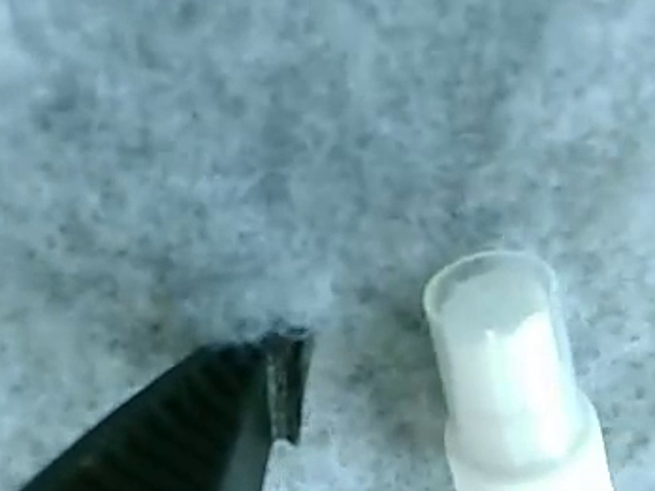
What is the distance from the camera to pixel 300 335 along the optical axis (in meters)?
0.116

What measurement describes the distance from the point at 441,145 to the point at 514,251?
21 millimetres

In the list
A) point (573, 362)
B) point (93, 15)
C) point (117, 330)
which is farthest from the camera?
point (573, 362)

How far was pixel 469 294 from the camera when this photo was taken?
11.6 cm

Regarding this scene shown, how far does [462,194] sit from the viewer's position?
0.109 metres

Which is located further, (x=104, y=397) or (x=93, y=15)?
(x=104, y=397)

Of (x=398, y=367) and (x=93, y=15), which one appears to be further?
(x=398, y=367)

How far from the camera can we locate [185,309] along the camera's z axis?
11.0 cm

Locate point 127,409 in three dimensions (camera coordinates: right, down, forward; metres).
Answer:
(-0.023, 0.019, 0.102)

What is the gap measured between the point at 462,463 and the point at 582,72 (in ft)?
0.194

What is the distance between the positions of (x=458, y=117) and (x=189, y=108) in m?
0.033

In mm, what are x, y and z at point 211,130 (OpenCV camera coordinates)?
(-13, -13, 97)

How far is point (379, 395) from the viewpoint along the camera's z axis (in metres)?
0.125

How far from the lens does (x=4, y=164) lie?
94 mm

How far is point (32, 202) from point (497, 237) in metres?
0.059

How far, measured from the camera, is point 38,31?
8.7 cm

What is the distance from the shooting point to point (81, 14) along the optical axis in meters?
0.087

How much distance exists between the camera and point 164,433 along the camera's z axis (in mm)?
99

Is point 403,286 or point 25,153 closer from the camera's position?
point 25,153

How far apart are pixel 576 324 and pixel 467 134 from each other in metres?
0.039

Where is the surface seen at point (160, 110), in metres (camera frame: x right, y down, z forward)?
(-0.019, -0.015, 0.094)

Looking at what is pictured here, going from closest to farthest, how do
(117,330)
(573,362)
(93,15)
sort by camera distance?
1. (93,15)
2. (117,330)
3. (573,362)
